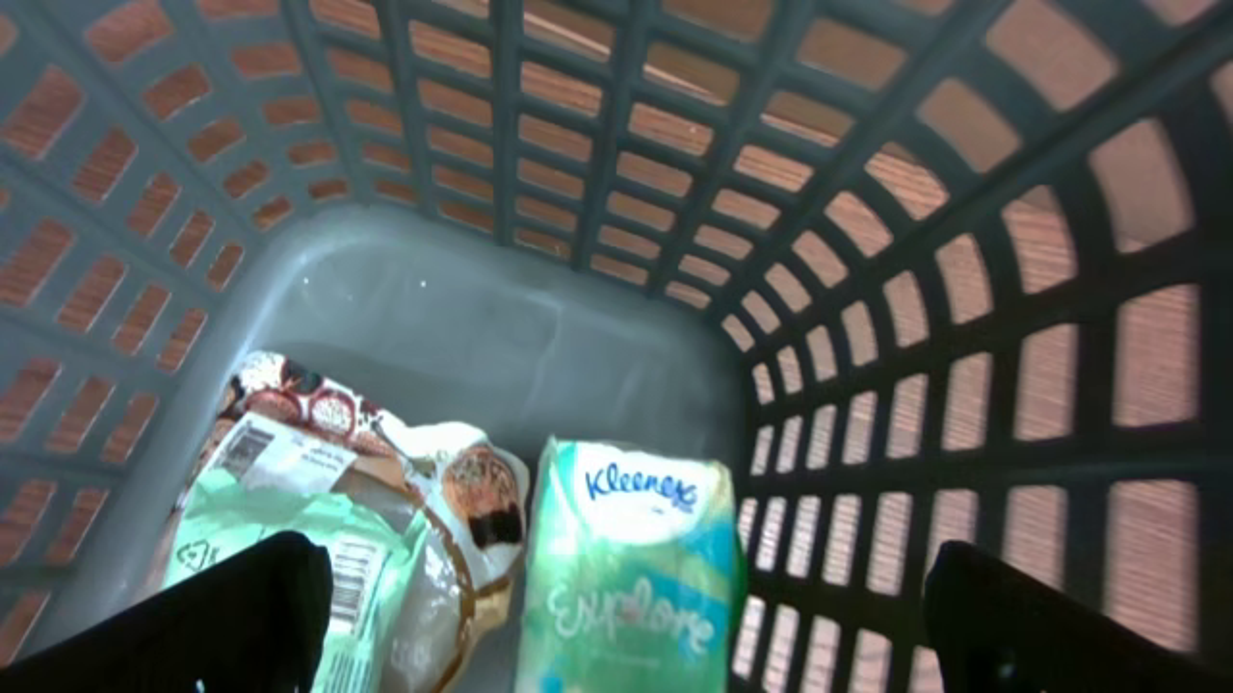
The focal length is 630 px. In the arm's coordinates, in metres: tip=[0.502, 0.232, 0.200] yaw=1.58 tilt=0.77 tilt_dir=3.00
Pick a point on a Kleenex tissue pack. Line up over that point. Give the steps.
Kleenex tissue pack: at (636, 586)
Going straight down, the gripper lands at: (577, 559)
Error right in the picture: about 0.015 m
Error up in the picture: about -0.006 m
Picture right, in the arm's axes = (cos(yaw), sin(yaw)) = (cos(1.58), sin(1.58)) = (-0.009, 1.000)
Picture up, in the arm's axes = (-sin(yaw), cos(yaw)) = (-1.000, -0.009)
Move = error right * picture right + error up * picture up = 0.015 * (-0.009, 1.000) + (-0.006) * (-1.000, -0.009) = (0.006, 0.015) m
Goal = tip + move = (0.502, 0.232) + (0.006, 0.015) = (0.508, 0.247) m
Distance to move = sqrt(0.006^2 + 0.015^2) = 0.016 m
Lined up to begin with (within 0.02 m)? 0.016 < 0.02, so yes
